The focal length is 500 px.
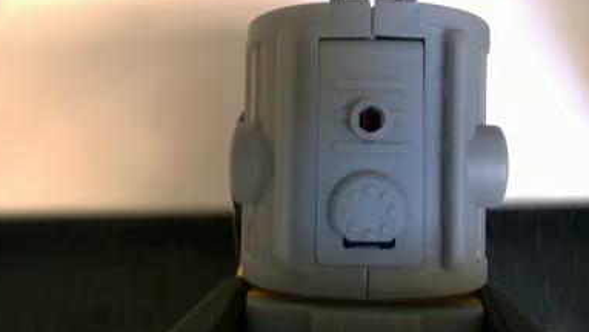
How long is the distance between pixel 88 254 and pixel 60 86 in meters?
0.108

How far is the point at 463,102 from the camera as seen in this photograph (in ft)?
0.270

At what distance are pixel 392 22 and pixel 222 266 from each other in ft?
0.653

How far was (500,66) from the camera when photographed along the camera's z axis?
7.04 inches

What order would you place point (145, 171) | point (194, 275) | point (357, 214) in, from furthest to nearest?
1. point (194, 275)
2. point (145, 171)
3. point (357, 214)

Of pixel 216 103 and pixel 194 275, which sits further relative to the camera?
pixel 194 275

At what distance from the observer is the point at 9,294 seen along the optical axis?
0.263 meters

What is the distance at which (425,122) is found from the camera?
82mm

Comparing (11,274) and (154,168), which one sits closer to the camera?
(154,168)

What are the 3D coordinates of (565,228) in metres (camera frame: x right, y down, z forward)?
(0.142, 0.033, 0.250)

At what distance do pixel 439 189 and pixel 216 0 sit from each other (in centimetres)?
14.1

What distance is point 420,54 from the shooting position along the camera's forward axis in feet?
0.269

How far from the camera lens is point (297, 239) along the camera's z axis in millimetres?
83

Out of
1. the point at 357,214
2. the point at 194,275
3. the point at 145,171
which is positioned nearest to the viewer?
the point at 357,214

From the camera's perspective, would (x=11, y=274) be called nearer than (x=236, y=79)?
No

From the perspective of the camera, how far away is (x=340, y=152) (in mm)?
82

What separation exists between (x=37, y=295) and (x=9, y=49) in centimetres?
13.0

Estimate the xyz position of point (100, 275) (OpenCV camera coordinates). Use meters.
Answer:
(-0.097, 0.056, 0.262)

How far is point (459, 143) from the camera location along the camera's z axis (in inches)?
3.20

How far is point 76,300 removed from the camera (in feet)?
0.852

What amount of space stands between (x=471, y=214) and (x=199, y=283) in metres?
0.197

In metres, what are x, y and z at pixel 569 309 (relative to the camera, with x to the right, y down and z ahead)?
(0.139, 0.072, 0.240)

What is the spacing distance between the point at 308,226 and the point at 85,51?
5.72 inches
